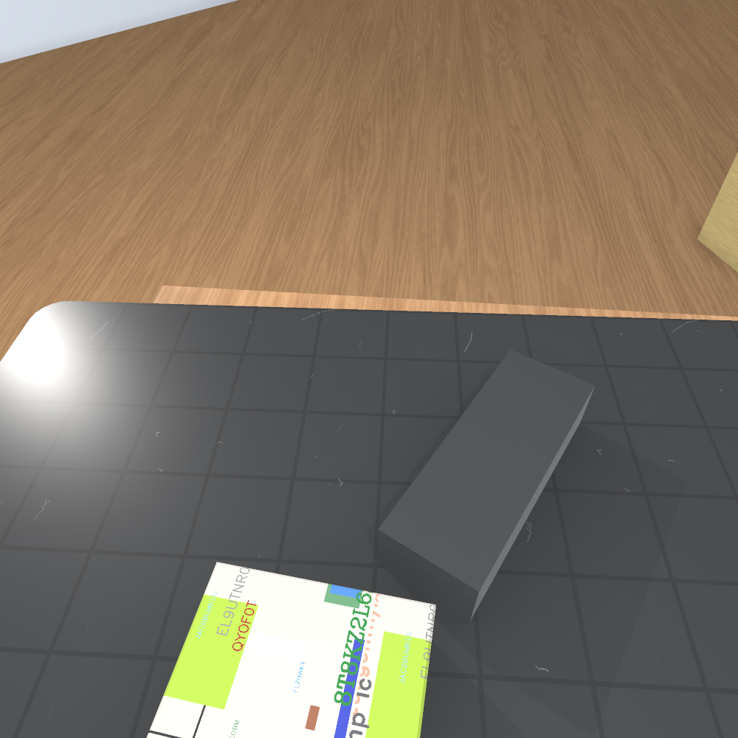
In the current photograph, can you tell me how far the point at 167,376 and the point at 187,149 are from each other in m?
1.940

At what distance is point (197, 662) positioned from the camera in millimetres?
163

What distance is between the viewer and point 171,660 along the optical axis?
190 millimetres

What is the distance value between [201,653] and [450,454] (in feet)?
0.344

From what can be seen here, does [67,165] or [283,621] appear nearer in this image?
[283,621]

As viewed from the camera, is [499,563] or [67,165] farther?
[67,165]

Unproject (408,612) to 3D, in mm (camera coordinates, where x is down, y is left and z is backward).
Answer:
(72, -12, -172)

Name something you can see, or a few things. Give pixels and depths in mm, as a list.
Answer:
- block (483,483): 207 mm

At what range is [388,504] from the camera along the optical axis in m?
0.229

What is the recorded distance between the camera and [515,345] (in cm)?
29.0

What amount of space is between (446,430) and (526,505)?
0.061 meters

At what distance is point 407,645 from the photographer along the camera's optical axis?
16.5 cm

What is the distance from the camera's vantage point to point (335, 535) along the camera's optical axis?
22.0 cm

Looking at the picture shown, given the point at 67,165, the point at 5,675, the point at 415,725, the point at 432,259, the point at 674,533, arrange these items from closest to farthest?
the point at 415,725 → the point at 5,675 → the point at 674,533 → the point at 432,259 → the point at 67,165

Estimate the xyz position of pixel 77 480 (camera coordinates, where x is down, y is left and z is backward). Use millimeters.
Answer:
(45, 119, -238)

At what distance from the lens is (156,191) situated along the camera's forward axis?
5.893 feet

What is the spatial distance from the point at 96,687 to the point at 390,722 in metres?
0.098

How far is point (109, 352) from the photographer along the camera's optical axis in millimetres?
290
